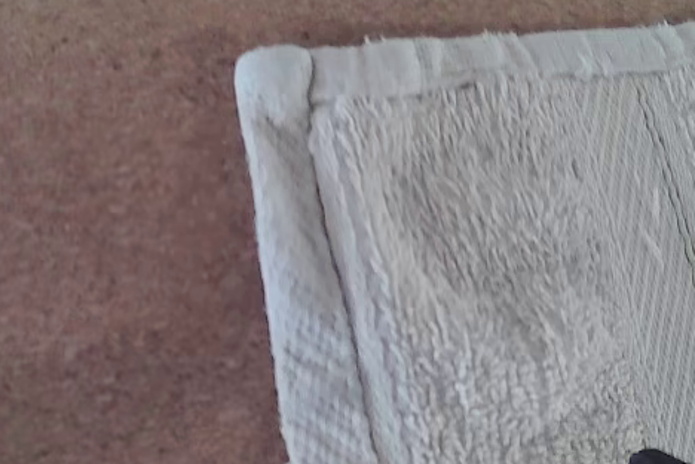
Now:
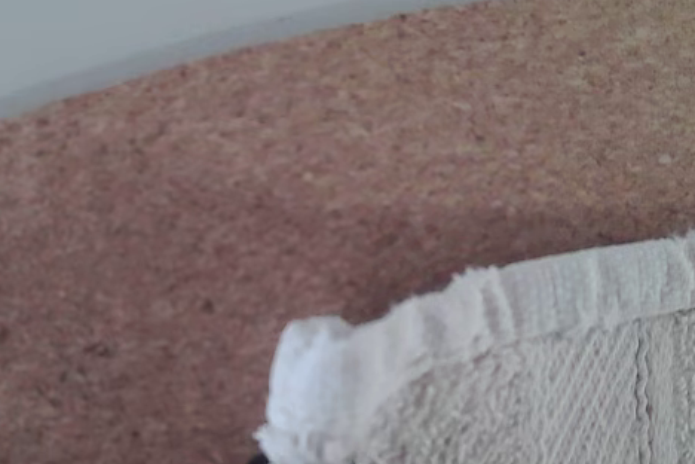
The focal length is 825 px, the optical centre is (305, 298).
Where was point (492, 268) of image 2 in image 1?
[501, 38]
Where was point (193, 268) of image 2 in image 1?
[297, 18]
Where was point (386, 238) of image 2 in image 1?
[426, 7]
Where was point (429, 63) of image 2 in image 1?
out of view
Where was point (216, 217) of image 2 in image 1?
out of view
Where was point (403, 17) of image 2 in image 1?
out of view
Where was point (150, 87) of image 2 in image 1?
out of view
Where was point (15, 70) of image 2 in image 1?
out of view
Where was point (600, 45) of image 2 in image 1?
out of view
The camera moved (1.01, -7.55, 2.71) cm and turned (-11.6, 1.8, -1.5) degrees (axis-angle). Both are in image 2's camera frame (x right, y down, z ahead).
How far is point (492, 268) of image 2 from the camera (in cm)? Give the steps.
Match in image 1: (501, 38)
Lens distortion: too large to triangulate
Depth by eye ≈ 11.2 cm
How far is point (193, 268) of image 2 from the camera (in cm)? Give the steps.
Match in image 1: (297, 18)
Lens distortion: too large to triangulate
Depth by eye ≈ 10.3 cm
